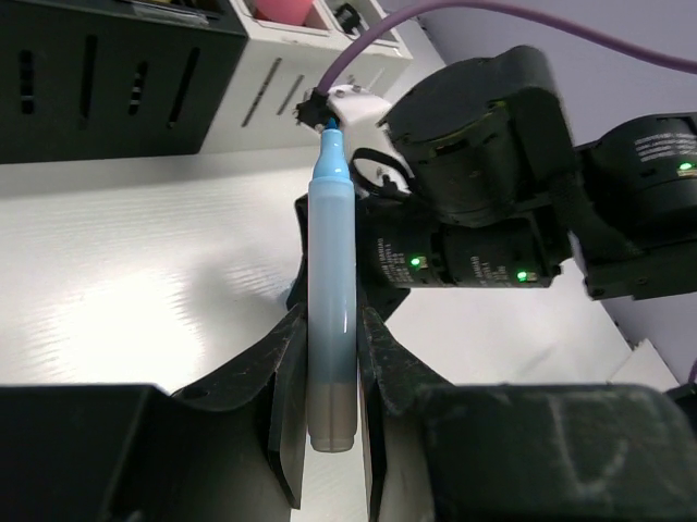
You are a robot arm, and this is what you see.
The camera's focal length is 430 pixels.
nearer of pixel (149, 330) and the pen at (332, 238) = pen at (332, 238)
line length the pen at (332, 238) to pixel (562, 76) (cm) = 73.5
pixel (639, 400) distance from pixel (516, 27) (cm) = 85.5
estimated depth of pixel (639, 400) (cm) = 3.5
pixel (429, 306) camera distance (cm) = 44.6
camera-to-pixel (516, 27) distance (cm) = 72.9
